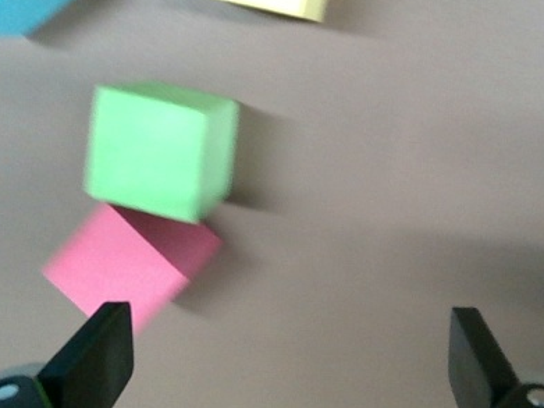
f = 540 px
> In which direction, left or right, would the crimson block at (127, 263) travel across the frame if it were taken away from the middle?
left
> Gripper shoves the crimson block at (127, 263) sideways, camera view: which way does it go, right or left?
left
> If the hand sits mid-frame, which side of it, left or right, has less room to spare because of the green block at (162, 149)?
left
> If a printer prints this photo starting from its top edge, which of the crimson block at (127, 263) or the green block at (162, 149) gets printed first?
the green block
